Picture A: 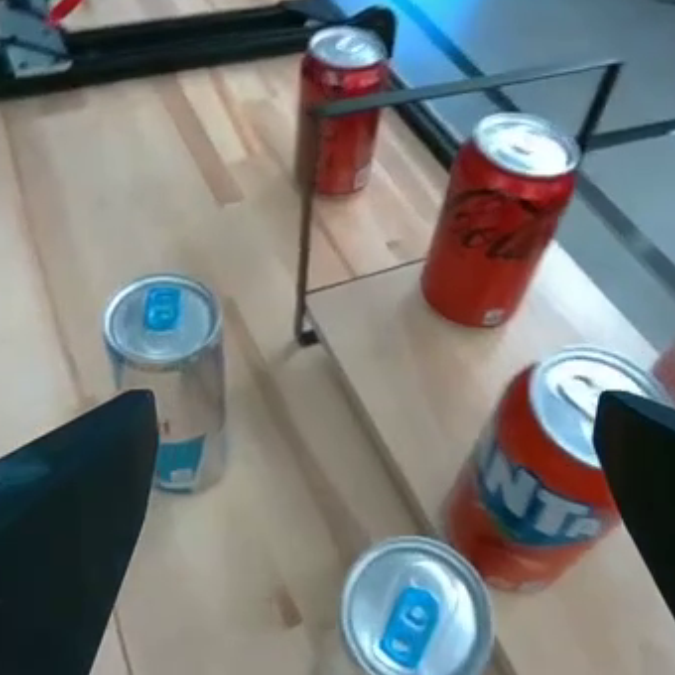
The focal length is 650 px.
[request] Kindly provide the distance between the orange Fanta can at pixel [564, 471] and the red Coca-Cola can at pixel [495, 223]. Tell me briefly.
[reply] Roughly 5.9 inches.
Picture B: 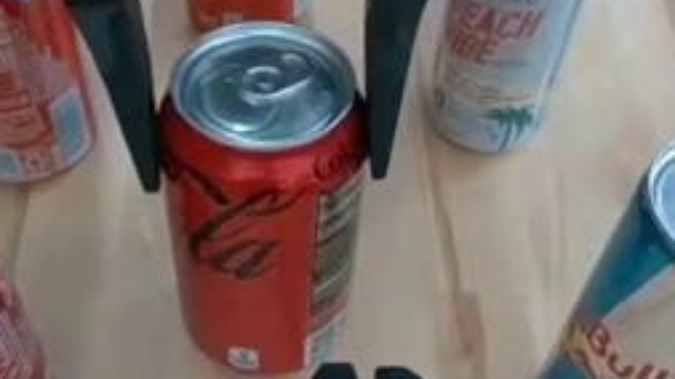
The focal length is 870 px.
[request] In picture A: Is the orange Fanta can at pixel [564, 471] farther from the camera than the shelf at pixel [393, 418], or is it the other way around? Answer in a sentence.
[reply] The shelf is further away.
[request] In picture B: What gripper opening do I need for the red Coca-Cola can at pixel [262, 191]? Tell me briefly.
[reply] Best guess: 2.3 inches.
